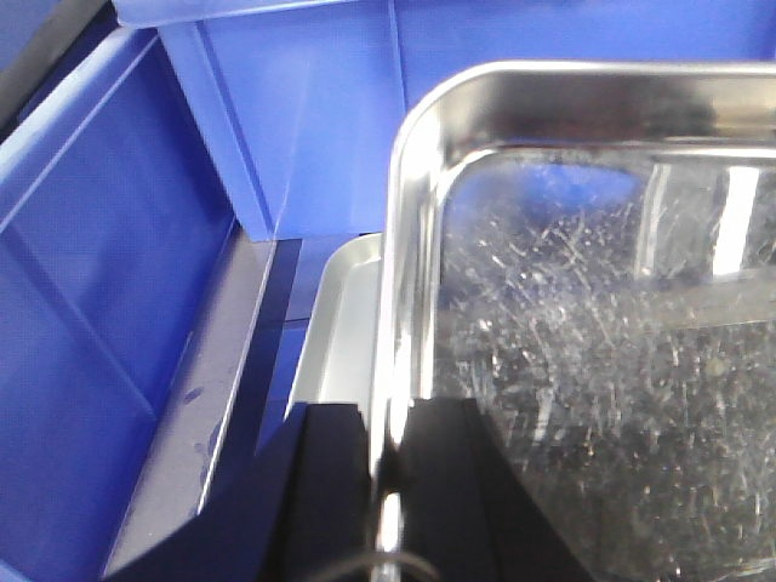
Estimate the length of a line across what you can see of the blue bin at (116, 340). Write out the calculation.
True span ≈ 26.3 cm
Edge pixels: (116, 32), (116, 532)
Span in the image = 532 - 32 = 500 px
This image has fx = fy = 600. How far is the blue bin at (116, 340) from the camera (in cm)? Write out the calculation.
Distance = focal length * true span / span in the image = 600 * 26.3 / 500 = 31.6 cm
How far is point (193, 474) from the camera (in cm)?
29.9
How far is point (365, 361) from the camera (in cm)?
34.6
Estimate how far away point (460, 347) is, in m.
0.194
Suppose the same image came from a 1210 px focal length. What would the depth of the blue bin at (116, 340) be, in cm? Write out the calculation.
Distance = focal length * true span / span in the image = 1210 * 26.3 / 500 = 63.6 cm
